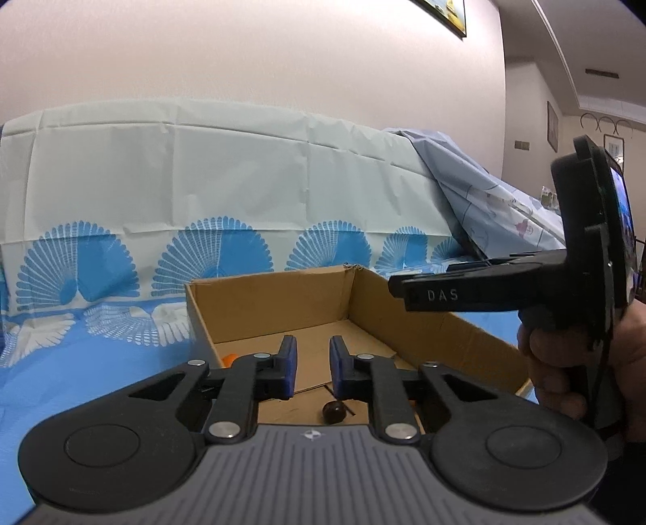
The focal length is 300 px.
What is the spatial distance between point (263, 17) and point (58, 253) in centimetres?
82.7

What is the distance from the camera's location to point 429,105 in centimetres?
112.5

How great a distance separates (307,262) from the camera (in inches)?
28.99

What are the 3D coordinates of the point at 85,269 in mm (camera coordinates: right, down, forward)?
(-430, -3, 446)

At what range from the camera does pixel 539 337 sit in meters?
0.137

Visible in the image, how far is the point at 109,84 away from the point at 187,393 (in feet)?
2.615

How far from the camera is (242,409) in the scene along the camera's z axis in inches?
2.65

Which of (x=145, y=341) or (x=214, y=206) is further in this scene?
(x=214, y=206)

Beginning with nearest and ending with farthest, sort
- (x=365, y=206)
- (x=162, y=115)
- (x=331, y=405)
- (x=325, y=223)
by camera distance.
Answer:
(x=331, y=405) → (x=162, y=115) → (x=325, y=223) → (x=365, y=206)

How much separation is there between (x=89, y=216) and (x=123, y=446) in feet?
1.841

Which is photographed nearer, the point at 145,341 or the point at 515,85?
the point at 145,341

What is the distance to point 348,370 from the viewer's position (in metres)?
0.106

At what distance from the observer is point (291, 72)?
0.756 m

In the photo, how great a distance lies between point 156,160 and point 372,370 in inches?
22.88

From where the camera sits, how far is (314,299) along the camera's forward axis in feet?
1.588

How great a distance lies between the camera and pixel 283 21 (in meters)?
0.686

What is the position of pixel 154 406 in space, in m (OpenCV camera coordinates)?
(-0.041, 0.034, 0.063)

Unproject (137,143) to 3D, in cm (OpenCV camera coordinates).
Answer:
(-34.5, -24.8, 47.6)

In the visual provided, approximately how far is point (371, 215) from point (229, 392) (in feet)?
2.645

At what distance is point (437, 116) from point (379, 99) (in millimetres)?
388

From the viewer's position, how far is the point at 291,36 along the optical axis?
0.716 metres

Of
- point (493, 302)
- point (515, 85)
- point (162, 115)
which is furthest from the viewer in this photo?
point (515, 85)

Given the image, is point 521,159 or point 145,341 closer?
point 145,341
